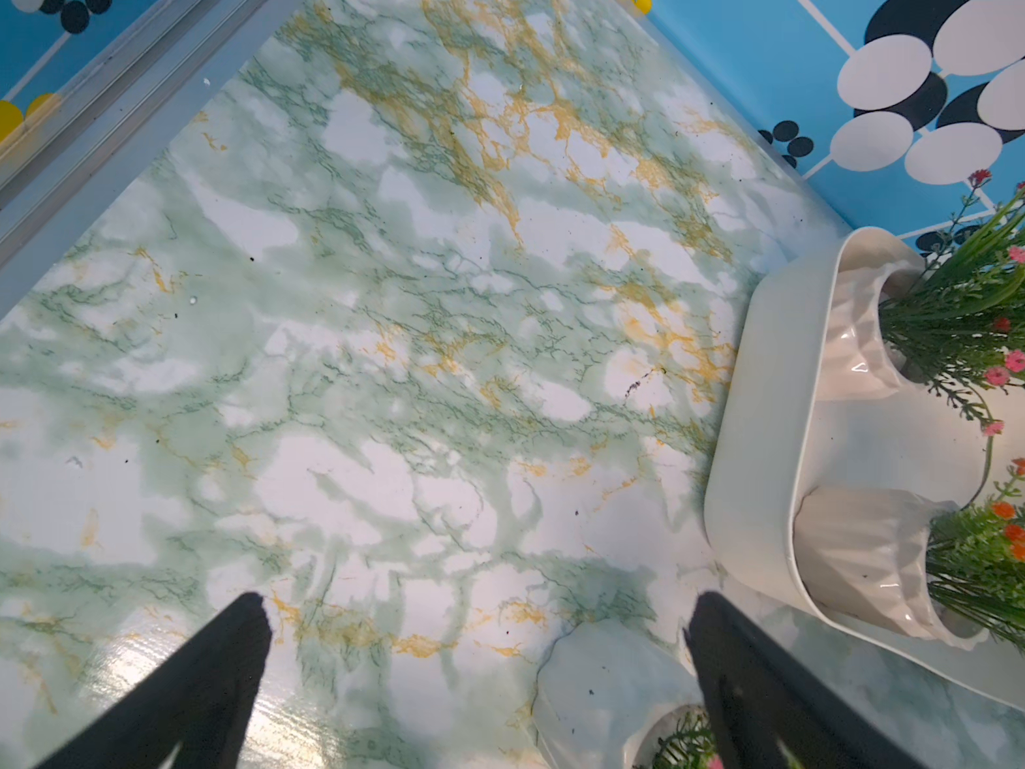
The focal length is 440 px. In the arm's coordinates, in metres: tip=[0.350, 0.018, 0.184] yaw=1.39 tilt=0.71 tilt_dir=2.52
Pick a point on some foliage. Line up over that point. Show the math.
Foliage: at (992, 589)
Going straight down, the gripper lands at: (369, 510)
Gap right in the picture ≈ 0.334 m
Gap up in the picture ≈ -0.044 m
Picture right, in the arm's axes = (cos(yaw), sin(yaw)) = (cos(1.39), sin(1.39)) = (0.180, 0.984)
Picture up, in the arm's axes = (-sin(yaw), cos(yaw)) = (-0.984, 0.180)
Move = gap right * picture right + gap up * picture up = 0.334 * (0.180, 0.984) + (-0.044) * (-0.984, 0.180) = (0.103, 0.321) m
Goal = tip + move = (0.350, 0.018) + (0.103, 0.321) = (0.453, 0.339) m
Distance to move = sqrt(0.103^2 + 0.321^2) = 0.337 m
Lined up already (within 0.02 m)? 0.337 >= 0.02, so no
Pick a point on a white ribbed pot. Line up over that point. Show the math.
White ribbed pot: at (861, 531)
Going straight down, the gripper lands at: (369, 510)
Gap right in the picture ≈ 0.320 m
Gap up in the picture ≈ -0.021 m
Picture right, in the arm's axes = (cos(yaw), sin(yaw)) = (cos(1.39), sin(1.39)) = (0.180, 0.984)
Picture up, in the arm's axes = (-sin(yaw), cos(yaw)) = (-0.984, 0.180)
Move = gap right * picture right + gap up * picture up = 0.320 * (0.180, 0.984) + (-0.021) * (-0.984, 0.180) = (0.078, 0.311) m
Goal = tip + move = (0.350, 0.018) + (0.078, 0.311) = (0.428, 0.329) m
Distance to move = sqrt(0.078^2 + 0.311^2) = 0.321 m
Lined up already (within 0.02 m)? 0.321 >= 0.02, so no
